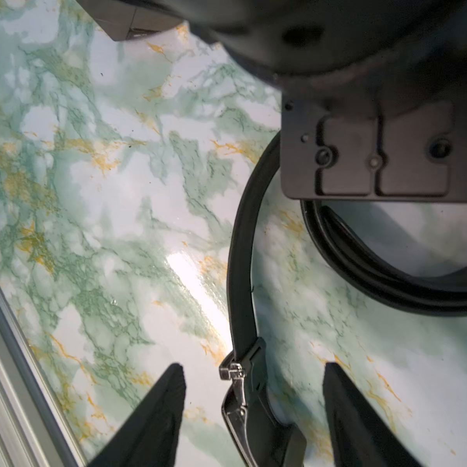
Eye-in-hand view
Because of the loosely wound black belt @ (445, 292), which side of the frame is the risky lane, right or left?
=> right
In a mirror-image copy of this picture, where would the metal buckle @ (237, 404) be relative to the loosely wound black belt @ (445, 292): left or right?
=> right
